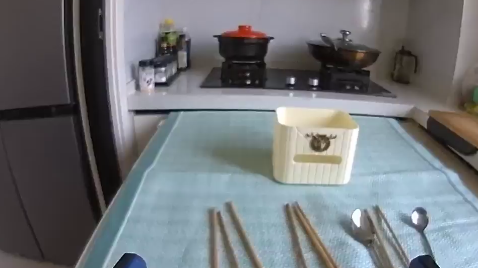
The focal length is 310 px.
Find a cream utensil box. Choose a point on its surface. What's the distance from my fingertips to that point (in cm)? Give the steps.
Where the fingertips would meet: pixel (274, 249), depth ≈ 13.1 cm
Cream utensil box: pixel (313, 141), depth ≈ 58.8 cm
Ahead = object depth - fingertip depth = 58.8 - 13.1 = 45.7 cm
Right of the fingertips ≈ 7.1 cm
Down from the fingertips ≈ -8.7 cm
Distance = √(ahead² + right² + down²) = √(45.7² + 7.1² + (-8.7)²) = 47.1 cm
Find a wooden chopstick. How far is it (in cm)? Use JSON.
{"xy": [231, 208], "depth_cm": 54.3}
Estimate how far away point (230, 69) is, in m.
1.196
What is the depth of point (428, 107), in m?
1.049
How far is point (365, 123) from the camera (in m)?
1.003
